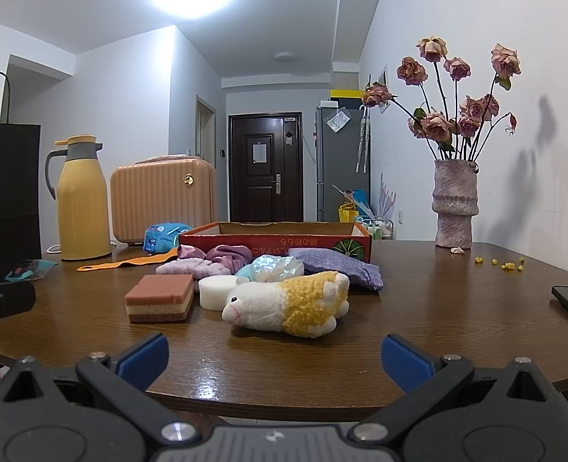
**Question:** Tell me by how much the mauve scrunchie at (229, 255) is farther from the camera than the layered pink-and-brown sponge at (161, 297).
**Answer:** Approx. 15.7 cm.

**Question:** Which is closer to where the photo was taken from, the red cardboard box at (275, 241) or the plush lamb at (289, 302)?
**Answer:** The plush lamb.

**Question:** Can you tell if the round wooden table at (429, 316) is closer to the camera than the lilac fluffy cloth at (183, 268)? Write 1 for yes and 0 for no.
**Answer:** 1

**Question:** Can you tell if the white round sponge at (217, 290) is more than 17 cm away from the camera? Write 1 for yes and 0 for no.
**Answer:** 1

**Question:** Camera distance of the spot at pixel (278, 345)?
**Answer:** Approx. 29.4 cm.

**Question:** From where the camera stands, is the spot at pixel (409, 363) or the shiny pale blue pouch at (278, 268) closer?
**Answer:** The spot at pixel (409, 363).

